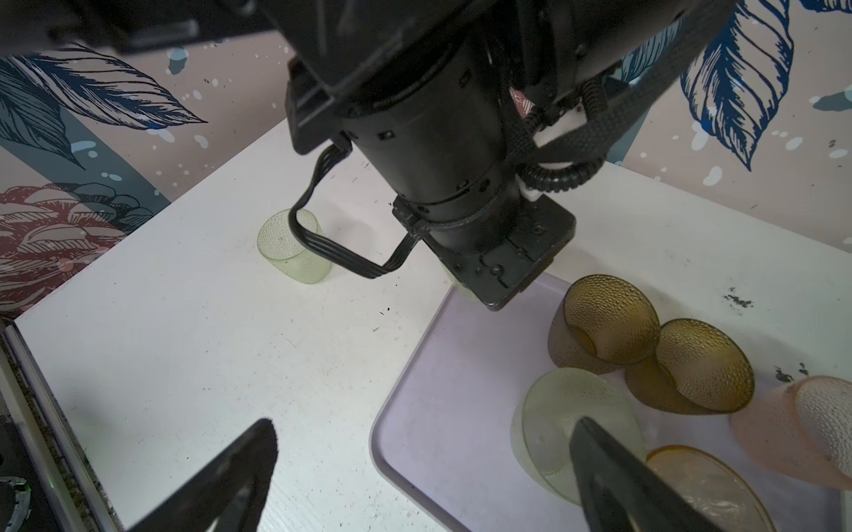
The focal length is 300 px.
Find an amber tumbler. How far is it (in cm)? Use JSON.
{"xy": [696, 377], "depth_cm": 28.9}
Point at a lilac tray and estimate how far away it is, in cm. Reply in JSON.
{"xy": [439, 436], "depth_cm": 30.7}
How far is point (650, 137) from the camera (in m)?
0.44
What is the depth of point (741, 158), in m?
0.40
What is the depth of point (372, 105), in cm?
8.4
